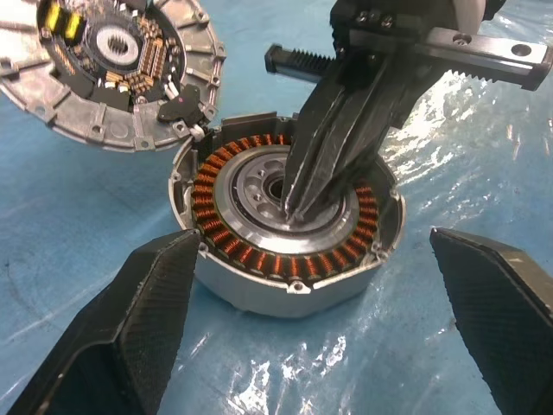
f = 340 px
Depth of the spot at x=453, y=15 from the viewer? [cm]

12.6 centimetres

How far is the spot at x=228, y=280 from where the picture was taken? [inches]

4.4 inches

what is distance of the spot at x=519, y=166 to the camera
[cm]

23.2 centimetres

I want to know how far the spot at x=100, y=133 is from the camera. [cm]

12.1 centimetres

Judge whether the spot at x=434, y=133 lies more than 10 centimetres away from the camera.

Yep

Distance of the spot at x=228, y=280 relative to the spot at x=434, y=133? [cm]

19.8 centimetres

